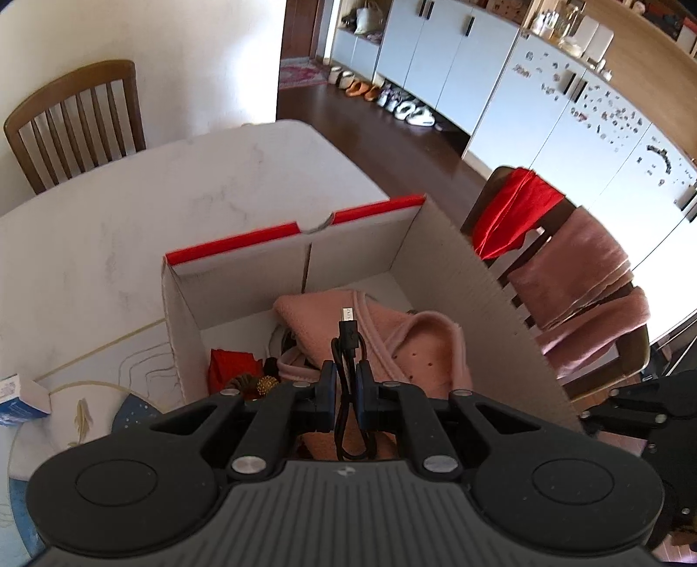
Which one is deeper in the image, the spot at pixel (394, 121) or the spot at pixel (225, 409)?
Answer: the spot at pixel (394, 121)
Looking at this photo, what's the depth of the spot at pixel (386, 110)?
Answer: approx. 212 cm
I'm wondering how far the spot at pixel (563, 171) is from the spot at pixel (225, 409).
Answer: approx. 186 cm
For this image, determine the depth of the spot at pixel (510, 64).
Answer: approx. 128 cm
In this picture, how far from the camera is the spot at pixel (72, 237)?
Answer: approx. 29 cm
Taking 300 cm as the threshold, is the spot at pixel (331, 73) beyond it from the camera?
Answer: no
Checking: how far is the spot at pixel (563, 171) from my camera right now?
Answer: approx. 136 cm
